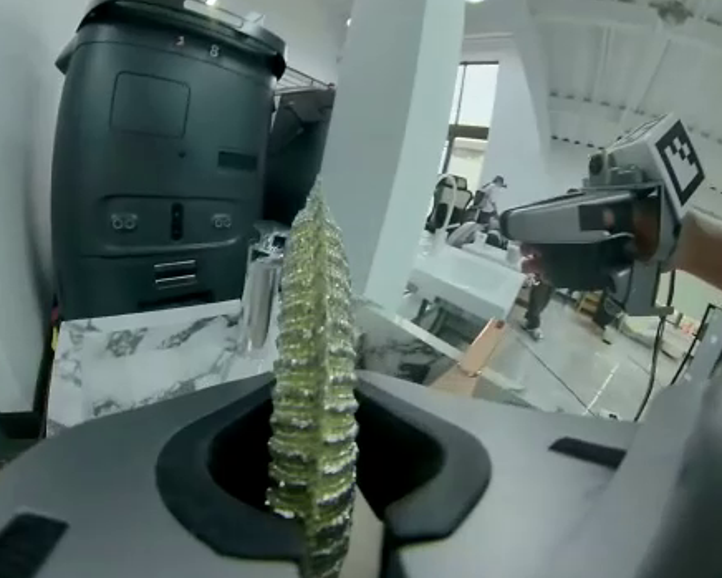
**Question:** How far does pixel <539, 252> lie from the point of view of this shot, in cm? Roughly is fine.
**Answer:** 20cm

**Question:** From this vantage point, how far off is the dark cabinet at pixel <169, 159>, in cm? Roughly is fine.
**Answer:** 39cm

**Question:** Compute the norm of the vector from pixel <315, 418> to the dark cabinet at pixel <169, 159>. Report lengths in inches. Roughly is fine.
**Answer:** 23in

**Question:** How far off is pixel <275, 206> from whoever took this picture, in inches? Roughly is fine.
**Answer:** 38in

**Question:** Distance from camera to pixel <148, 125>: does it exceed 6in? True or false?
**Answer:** true

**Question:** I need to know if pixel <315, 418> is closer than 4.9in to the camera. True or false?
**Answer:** true

